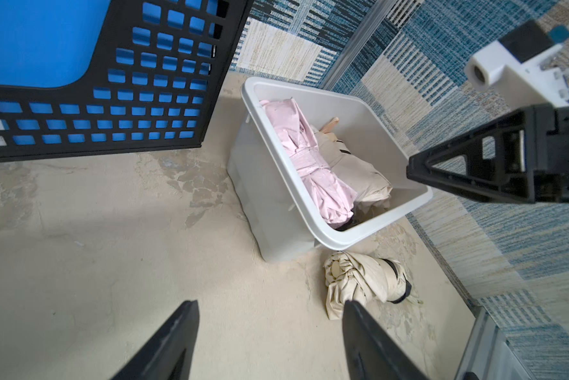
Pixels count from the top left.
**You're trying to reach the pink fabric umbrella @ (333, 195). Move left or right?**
right

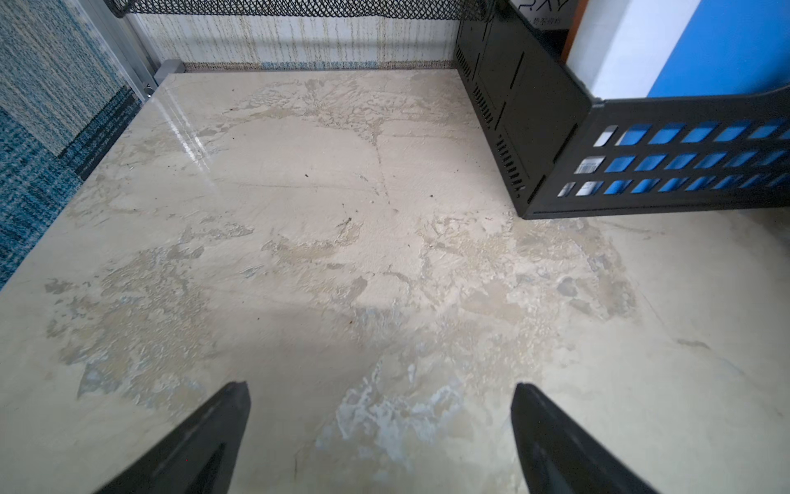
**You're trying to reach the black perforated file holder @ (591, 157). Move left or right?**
right

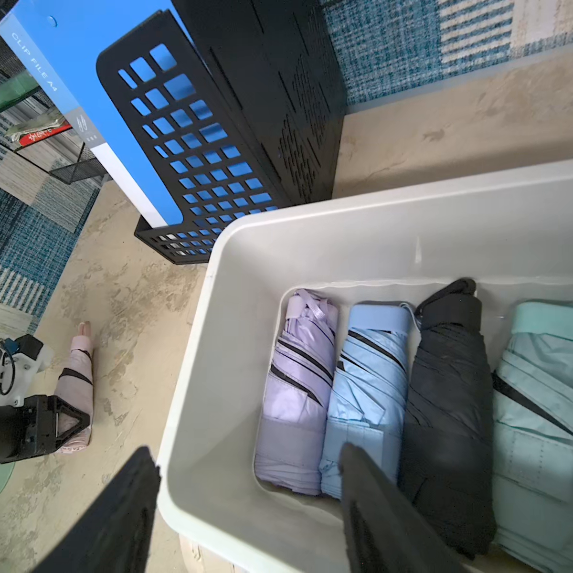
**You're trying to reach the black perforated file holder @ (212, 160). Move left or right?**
left

